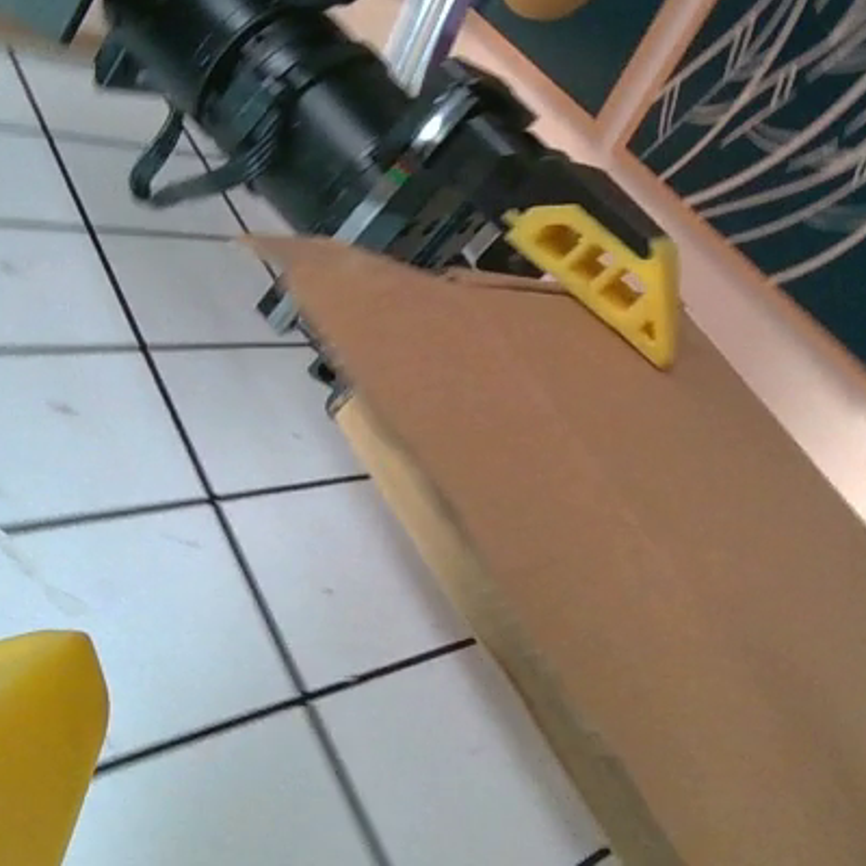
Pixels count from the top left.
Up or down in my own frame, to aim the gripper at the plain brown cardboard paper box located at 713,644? down
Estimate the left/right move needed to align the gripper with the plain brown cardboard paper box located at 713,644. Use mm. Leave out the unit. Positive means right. 39
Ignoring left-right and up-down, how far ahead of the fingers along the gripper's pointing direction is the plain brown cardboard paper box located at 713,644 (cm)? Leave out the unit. 5.3
